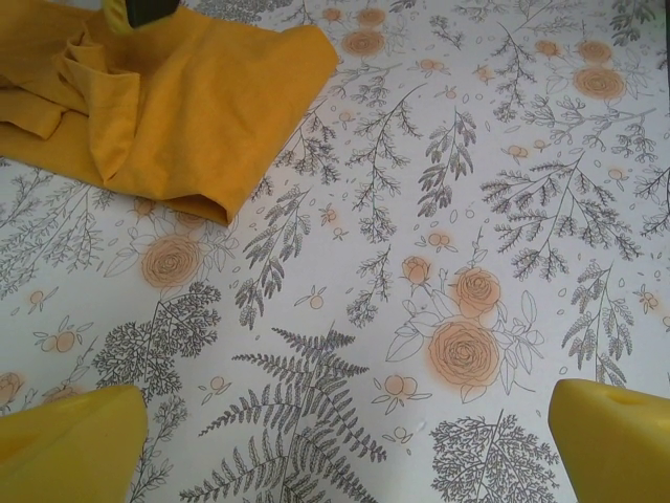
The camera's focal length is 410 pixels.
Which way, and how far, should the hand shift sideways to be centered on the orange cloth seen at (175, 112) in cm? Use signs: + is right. -12.5
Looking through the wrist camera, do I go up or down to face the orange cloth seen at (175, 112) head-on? up
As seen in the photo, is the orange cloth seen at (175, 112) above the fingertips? yes
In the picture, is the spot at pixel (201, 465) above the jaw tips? no
